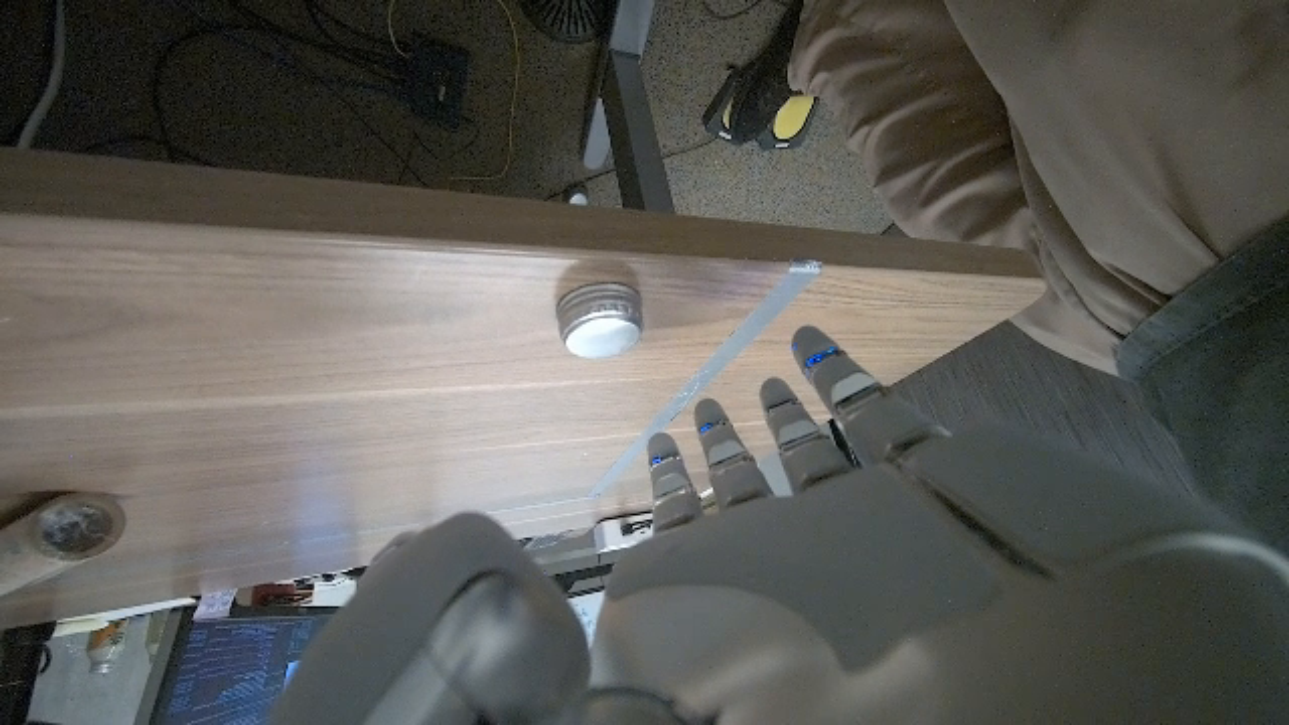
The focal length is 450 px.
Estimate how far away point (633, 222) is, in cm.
18.7
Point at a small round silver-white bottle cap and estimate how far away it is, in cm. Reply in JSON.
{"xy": [601, 317], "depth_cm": 19.0}
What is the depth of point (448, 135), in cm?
105.6
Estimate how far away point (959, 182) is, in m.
0.70
